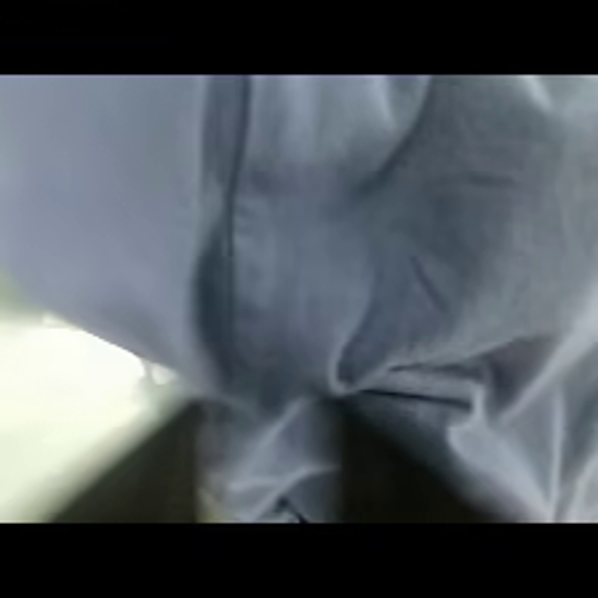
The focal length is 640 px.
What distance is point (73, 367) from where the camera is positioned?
0.169m

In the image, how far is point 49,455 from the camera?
0.585ft

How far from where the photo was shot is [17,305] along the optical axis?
0.497 feet

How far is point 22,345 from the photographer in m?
0.158

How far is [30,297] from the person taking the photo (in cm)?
15.3

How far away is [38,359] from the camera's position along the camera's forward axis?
0.162 m

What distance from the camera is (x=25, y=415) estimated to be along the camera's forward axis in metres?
0.168

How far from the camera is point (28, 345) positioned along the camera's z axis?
6.25 inches
